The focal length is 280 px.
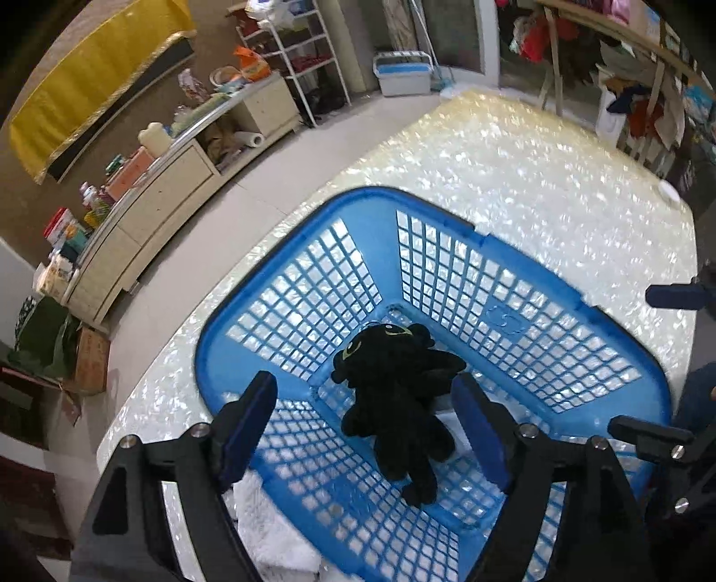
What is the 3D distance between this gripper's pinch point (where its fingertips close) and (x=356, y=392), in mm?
89

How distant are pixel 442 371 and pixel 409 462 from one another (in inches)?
2.94

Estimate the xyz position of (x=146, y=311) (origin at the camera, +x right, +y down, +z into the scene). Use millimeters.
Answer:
(-1042, 60, 1023)

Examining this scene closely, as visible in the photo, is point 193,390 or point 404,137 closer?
point 193,390

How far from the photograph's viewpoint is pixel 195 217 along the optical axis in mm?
1226

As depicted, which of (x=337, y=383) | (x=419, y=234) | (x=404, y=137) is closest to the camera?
(x=419, y=234)

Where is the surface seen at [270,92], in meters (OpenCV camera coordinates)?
(-0.485, -1.100, 1.088)

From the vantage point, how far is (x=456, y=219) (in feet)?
0.482

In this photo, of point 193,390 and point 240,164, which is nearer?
point 193,390

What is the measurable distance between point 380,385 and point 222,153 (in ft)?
5.257

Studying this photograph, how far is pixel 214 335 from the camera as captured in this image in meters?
0.153

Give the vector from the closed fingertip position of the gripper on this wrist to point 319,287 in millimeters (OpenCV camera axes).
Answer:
(-32, -44, 73)

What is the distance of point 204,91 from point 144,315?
1.150 meters

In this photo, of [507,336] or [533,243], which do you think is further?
[533,243]

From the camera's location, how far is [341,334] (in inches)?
9.88

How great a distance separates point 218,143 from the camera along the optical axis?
47.78 inches

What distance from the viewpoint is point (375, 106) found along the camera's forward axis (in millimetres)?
1334

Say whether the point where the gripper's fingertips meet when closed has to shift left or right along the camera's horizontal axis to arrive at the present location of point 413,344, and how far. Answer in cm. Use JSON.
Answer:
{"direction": "right", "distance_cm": 4.0}

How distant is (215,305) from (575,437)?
429 mm

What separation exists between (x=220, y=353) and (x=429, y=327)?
0.182 metres

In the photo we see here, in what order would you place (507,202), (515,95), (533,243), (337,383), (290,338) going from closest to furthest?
(290,338) < (337,383) < (533,243) < (507,202) < (515,95)

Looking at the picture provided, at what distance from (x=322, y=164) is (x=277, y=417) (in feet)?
3.996

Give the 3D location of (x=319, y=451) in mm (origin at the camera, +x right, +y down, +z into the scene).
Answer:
(-31, 110, 174)

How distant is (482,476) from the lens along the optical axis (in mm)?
181

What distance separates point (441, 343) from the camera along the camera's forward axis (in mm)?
244

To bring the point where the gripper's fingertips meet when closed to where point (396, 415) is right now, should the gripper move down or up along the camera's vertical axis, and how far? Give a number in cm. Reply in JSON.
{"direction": "down", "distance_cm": 4.7}

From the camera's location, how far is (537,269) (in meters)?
0.122
